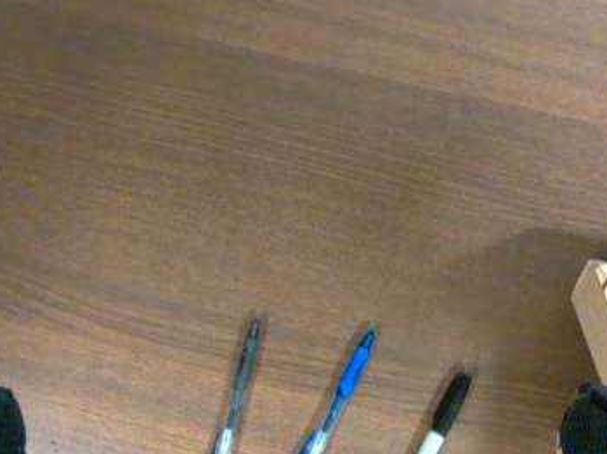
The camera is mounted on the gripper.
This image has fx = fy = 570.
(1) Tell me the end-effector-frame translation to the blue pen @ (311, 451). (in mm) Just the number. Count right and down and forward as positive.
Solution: [9, 280, 237]
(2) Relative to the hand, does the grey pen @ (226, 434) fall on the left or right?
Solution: left
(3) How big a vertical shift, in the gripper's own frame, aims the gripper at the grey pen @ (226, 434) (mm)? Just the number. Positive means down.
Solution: 272
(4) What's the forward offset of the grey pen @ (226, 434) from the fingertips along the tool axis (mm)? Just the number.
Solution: 246
